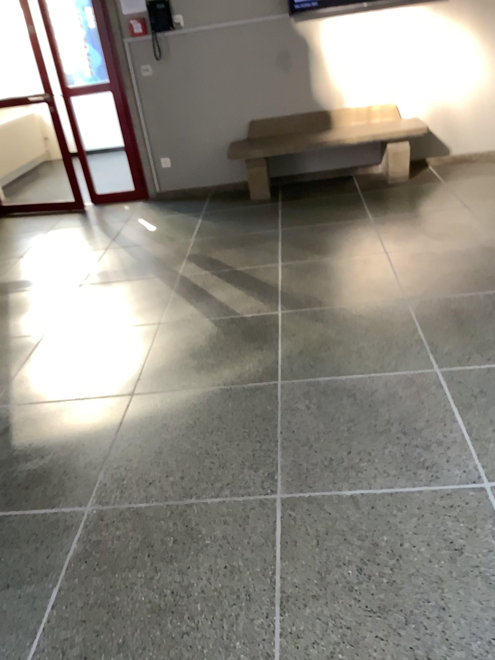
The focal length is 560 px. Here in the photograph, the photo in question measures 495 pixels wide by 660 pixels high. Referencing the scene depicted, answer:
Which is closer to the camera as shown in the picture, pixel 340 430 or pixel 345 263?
pixel 340 430

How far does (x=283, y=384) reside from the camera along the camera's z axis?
249 centimetres

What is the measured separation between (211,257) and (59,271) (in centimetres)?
115

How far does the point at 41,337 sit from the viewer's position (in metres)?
3.21

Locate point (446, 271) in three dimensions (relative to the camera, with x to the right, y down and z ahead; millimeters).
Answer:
(1151, -334, 3236)

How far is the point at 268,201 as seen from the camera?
4.93 m

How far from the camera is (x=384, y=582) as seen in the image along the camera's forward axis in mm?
1576

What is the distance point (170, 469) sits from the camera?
2107 millimetres

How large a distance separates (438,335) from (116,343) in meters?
1.67

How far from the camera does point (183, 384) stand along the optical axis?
8.50 ft

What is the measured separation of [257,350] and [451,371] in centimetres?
91

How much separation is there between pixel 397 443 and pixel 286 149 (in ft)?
10.9

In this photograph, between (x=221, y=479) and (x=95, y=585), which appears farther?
(x=221, y=479)

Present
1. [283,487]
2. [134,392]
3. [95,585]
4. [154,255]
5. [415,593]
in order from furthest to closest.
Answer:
1. [154,255]
2. [134,392]
3. [283,487]
4. [95,585]
5. [415,593]

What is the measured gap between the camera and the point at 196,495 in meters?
1.98

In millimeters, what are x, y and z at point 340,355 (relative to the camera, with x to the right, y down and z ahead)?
(432, 130, 2615)

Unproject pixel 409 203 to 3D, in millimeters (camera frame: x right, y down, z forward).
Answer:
(1266, -976, 4355)

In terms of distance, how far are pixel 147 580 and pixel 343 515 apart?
646mm

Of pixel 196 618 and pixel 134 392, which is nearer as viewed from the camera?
pixel 196 618

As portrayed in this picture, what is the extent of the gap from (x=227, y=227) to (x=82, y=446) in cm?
260

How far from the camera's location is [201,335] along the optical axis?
297 centimetres

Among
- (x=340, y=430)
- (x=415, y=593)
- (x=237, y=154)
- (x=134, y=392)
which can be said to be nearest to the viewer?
(x=415, y=593)

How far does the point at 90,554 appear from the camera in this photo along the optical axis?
1812 millimetres
